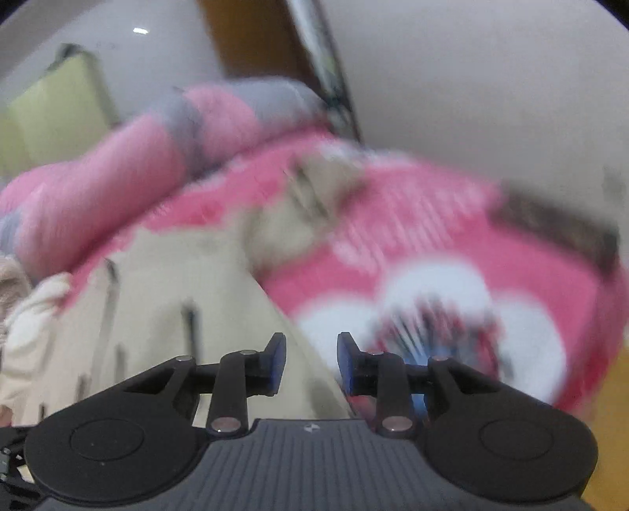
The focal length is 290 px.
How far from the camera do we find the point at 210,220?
541mm

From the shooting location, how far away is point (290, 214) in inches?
14.40

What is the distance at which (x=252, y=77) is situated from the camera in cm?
194.1

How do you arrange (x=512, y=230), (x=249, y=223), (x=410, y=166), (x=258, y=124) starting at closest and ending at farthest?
(x=512, y=230) < (x=249, y=223) < (x=410, y=166) < (x=258, y=124)

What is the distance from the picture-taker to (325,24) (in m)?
1.436

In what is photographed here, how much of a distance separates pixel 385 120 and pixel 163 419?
1832 millimetres

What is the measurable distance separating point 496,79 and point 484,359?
3.584ft

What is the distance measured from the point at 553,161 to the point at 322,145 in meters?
0.823

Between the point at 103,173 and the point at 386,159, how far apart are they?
2.262ft

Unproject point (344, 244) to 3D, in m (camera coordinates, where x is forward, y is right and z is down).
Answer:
(0.338, 0.036, -0.031)

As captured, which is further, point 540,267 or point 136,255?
point 136,255

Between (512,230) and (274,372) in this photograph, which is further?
(512,230)

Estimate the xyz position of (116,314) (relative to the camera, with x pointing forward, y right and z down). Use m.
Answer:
(0.361, -0.291, 0.065)

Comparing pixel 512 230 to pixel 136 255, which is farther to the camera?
pixel 136 255

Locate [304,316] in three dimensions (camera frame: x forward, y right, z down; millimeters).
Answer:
(269, -9, 42)

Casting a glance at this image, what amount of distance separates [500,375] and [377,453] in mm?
180

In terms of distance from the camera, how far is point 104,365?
0.281 metres

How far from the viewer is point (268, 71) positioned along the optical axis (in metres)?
2.008

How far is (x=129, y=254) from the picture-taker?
475mm

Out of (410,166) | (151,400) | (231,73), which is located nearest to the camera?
(151,400)

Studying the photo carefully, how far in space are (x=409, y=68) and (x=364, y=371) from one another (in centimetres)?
150.3

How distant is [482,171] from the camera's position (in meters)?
1.094

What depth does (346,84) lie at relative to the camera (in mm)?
1689
